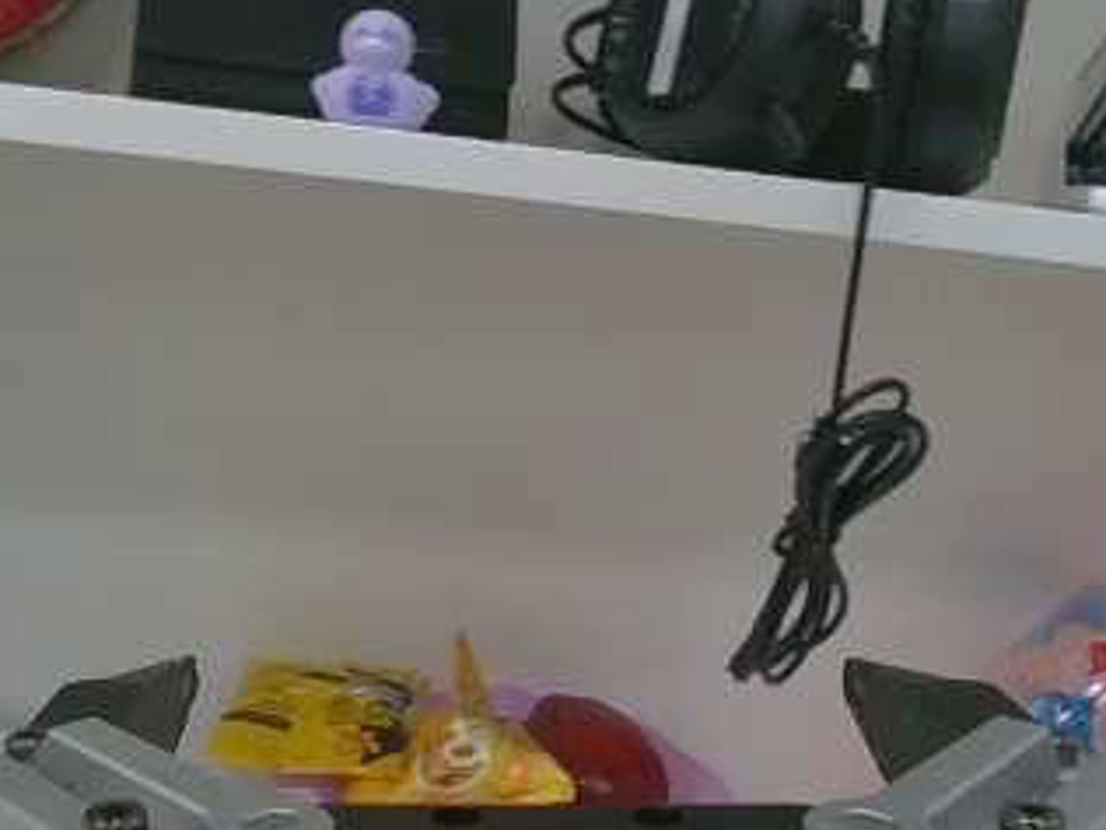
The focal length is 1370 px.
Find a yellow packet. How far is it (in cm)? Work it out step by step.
Pixel: (306, 719)
Edges: (227, 714), (412, 724)
Size in the image = √((412 - 227)² + (724 - 714)²) = 185 px
Physical size ≈ 8.6 cm
Depth = focal length × physical size / size in the image = 1370 × 8.6 / 185 = 63.7 cm
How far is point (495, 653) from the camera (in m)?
0.742
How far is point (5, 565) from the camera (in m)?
0.711
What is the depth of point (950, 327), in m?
0.730
